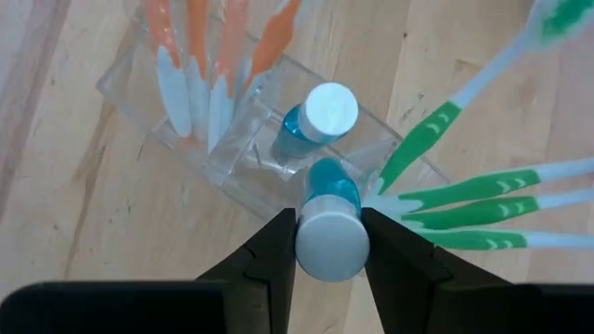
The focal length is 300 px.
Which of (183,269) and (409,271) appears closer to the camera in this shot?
(409,271)

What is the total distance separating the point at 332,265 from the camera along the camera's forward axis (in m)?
0.09

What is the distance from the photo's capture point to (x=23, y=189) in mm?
186

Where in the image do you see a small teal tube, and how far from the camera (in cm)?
(331, 223), 8.6 cm

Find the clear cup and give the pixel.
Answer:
(269, 181)

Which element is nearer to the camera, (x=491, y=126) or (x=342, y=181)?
(x=342, y=181)

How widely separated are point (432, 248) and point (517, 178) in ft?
0.28

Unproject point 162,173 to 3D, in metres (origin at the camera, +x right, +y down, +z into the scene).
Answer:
(-0.089, 0.003, 0.198)

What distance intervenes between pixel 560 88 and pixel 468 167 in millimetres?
108

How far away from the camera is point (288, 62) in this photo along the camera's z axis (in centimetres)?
21.3

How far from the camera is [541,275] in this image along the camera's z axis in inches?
9.36

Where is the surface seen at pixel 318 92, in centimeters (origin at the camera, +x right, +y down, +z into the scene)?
(0.9, -3.2, 12.5)

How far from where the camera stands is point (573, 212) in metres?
0.24

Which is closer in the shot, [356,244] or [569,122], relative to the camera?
[356,244]

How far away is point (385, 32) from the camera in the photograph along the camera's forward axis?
8.94 inches

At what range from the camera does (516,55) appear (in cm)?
24.2

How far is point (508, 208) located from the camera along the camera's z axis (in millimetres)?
132

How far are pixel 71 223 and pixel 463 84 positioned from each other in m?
0.30

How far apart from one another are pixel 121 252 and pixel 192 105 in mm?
106
